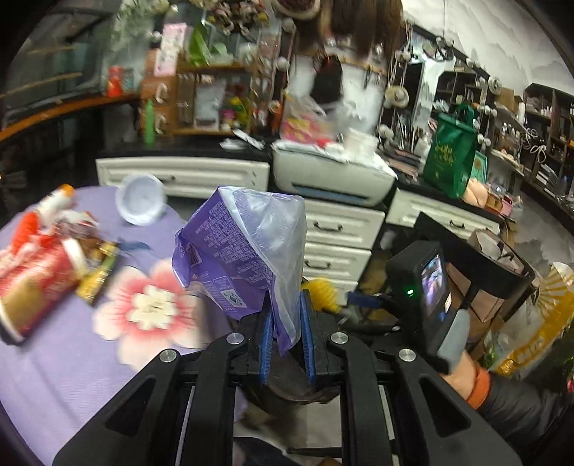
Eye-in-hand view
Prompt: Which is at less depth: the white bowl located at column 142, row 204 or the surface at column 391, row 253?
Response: The white bowl located at column 142, row 204.

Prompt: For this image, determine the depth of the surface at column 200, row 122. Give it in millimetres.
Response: About 793 mm.

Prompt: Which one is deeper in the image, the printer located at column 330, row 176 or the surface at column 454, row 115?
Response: The surface at column 454, row 115.

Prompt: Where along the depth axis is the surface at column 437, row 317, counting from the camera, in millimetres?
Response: About 138 mm.

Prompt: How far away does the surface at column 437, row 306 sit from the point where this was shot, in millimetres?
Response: About 140 mm.

